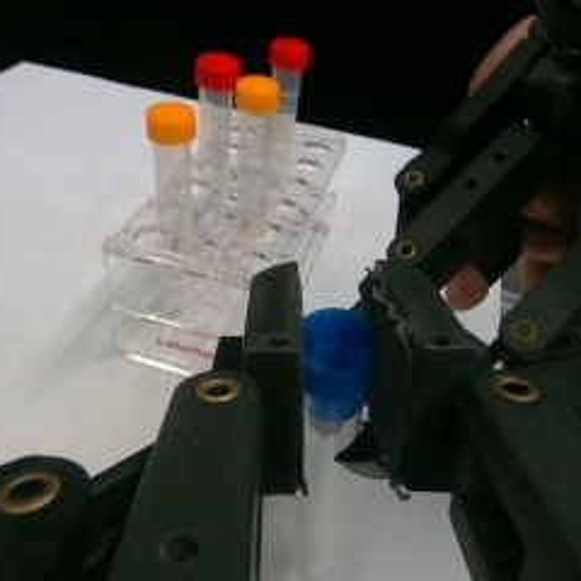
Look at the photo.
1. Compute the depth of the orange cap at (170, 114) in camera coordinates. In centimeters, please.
approximately 22.0 cm
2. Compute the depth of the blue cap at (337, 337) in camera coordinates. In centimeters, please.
approximately 10.0 cm
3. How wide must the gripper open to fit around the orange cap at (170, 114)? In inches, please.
approximately 0.7 in
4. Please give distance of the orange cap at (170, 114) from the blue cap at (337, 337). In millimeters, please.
approximately 157 mm
